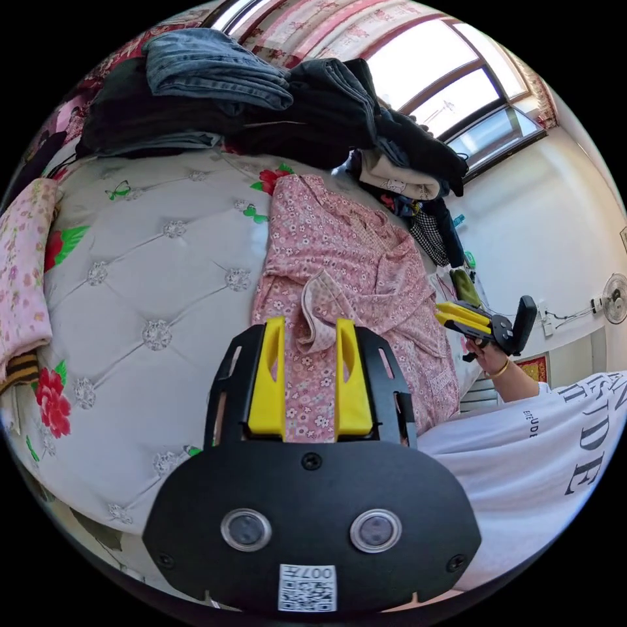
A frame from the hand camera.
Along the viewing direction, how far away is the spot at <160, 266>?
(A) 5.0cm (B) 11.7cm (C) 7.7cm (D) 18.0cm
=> D
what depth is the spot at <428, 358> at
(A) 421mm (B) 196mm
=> A
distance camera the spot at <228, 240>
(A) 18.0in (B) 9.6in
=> B
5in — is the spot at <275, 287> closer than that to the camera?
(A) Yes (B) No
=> B
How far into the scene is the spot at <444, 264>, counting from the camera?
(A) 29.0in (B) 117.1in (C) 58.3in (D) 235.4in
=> A
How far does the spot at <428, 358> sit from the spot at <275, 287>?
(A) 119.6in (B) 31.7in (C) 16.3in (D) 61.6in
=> C
